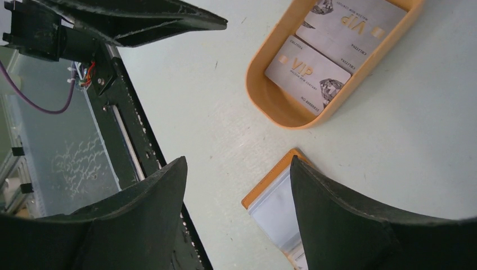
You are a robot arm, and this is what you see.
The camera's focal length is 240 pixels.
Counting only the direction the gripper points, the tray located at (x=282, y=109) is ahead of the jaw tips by 12.3 centimetres.
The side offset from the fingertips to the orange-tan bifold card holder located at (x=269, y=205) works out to 3.6 centimetres to the right.
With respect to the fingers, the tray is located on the right.
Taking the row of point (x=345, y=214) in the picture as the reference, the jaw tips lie above it.
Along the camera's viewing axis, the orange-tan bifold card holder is 29.1 centimetres out.
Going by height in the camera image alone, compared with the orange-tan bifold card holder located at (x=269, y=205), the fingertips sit higher.
